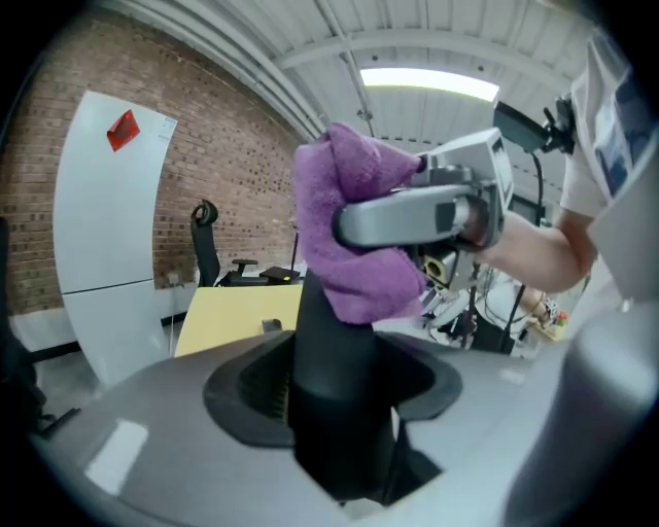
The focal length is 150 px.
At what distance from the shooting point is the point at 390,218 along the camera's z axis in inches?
3.27

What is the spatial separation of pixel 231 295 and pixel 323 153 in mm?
687

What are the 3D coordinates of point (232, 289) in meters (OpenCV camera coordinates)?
(-0.458, 0.146, 0.635)

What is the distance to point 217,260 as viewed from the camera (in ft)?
3.683

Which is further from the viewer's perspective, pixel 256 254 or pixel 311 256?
pixel 256 254

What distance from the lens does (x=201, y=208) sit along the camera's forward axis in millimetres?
821

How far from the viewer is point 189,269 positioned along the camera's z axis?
1148 millimetres

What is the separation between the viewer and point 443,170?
0.366 feet

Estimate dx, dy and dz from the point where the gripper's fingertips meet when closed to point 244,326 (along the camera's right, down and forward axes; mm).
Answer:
(-271, 155, 300)

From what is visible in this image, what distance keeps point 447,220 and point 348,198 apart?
7.0cm

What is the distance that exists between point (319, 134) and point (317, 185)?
2.552 metres

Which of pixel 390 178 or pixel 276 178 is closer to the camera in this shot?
pixel 390 178

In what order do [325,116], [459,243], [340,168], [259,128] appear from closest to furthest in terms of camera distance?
[340,168], [459,243], [259,128], [325,116]

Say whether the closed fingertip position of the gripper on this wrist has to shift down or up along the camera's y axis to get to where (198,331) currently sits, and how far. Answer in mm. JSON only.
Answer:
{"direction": "down", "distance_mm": 149}

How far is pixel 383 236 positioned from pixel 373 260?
0.60 inches

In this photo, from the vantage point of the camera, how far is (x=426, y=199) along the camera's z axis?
0.271 ft

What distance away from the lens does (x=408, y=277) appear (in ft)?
0.275

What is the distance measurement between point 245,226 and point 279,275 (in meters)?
0.703

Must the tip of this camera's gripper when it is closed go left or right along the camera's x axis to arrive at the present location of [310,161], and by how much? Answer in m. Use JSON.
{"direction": "left", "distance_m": 0.020}

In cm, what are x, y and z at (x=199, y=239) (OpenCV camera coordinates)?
(-78.8, -11.2, 75.5)

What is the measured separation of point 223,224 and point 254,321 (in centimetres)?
139.5

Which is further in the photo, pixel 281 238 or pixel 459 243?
pixel 281 238

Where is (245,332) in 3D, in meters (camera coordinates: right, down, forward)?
(-0.247, 0.215, 0.387)

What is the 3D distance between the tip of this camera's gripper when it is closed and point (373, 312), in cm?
3.2

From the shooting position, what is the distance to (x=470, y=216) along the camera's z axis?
0.097 metres

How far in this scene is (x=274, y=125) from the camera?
154.5cm

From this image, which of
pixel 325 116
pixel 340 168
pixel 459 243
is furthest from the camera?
pixel 325 116
